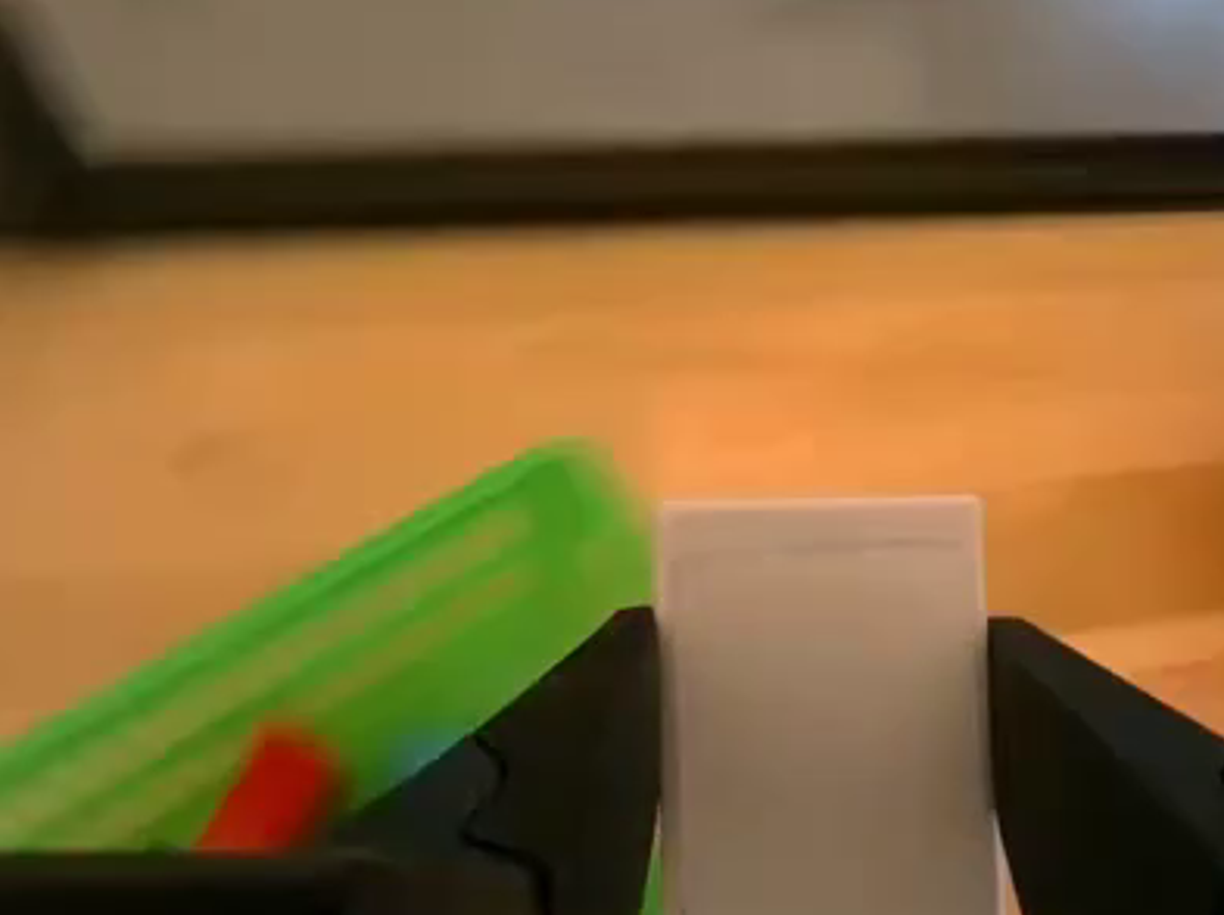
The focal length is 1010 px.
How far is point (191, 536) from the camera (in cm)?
25.4
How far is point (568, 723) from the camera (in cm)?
7.7
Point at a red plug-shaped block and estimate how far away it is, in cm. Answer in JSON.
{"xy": [281, 801], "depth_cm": 19.9}
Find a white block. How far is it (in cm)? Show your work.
Position in the image: (833, 897)
Edge pixels: (669, 775), (986, 762)
Span in the image = √((986 - 669)² + (775 - 762)²) = 317 px
Actual span ≈ 3.1 cm
Distance from the camera = focal length × actual span / span in the image = 1010 × 3.1 / 317 = 9.9 cm
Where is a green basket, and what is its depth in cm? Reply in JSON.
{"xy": [384, 655], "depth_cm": 23.1}
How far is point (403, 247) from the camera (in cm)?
30.0
